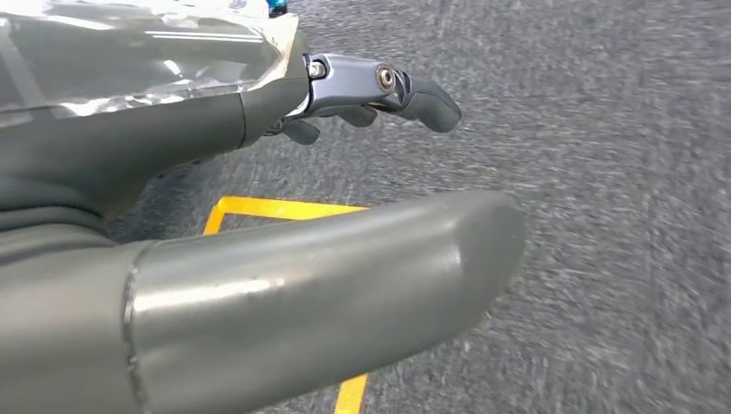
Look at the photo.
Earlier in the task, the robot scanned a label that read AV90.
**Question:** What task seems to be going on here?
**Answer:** No clear task can be made out, as the robot hand is just open above the floor.

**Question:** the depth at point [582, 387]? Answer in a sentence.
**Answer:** It's about 343 mm away.

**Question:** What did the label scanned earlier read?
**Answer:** The label scanned earlier read AV90.

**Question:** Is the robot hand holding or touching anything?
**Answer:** No, the robot hand doesn't appear to be holding or touching anything.

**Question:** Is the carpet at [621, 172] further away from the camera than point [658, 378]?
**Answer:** yes

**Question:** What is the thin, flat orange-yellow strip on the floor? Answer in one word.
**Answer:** Tape

